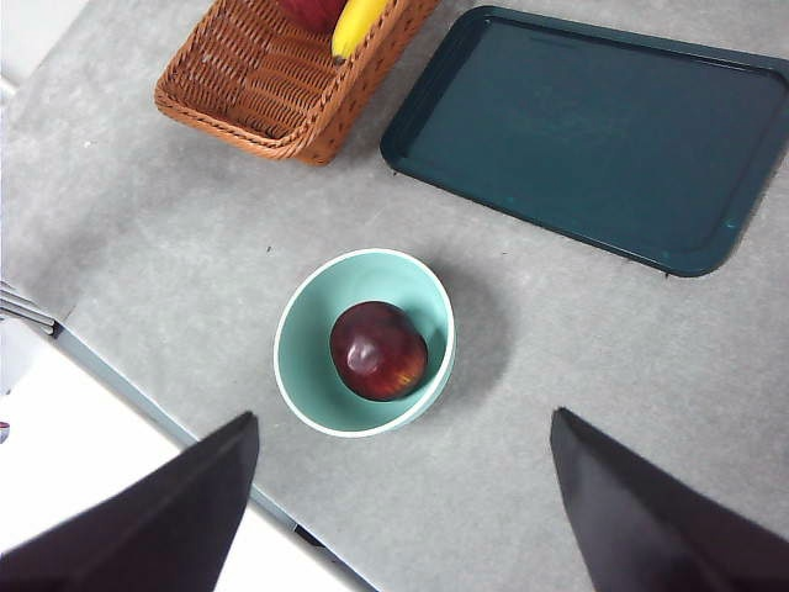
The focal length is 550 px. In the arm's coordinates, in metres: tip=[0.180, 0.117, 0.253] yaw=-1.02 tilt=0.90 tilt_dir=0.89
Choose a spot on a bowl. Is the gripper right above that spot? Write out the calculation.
Bowl: at (298, 349)
Spot straight below the gripper: (557, 518)
Gap right in the image ≈ -0.155 m
Gap up in the image ≈ 0.106 m
Image right, in the arm's axes = (cos(yaw), sin(yaw)) = (cos(-1.02), sin(-1.02)) = (0.523, -0.852)
Image up, in the arm's axes = (-sin(yaw), cos(yaw)) = (0.852, 0.523)
Move = gap right · image right + gap up · image up = -0.155 · (0.523, -0.852) + 0.106 · (0.852, 0.523) = (0.009, 0.187) m
Goal = tip + move = (0.180, 0.117) + (0.009, 0.187) = (0.189, 0.304) m
Length of the move = √(0.009² + 0.187²) = 0.187 m
Lined up (within 0.02 m)? 0.187 ≥ 0.02, so no
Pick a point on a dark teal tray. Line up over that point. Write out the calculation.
Dark teal tray: at (592, 130)
Spot straight below the gripper: (557, 518)
Gap right in the image ≈ 0.054 m
Gap up in the image ≈ 0.253 m
Image right, in the arm's axes = (cos(yaw), sin(yaw)) = (cos(-1.02), sin(-1.02)) = (0.523, -0.852)
Image up, in the arm's axes = (-sin(yaw), cos(yaw)) = (0.852, 0.523)
Move = gap right · image right + gap up · image up = 0.054 · (0.523, -0.852) + 0.253 · (0.852, 0.523) = (0.244, 0.086) m
Goal = tip + move = (0.180, 0.117) + (0.244, 0.086) = (0.424, 0.203) m
Length of the move = √(0.244² + 0.086²) = 0.259 m
Already lined up (within 0.02 m)? 0.259 ≥ 0.02, so no
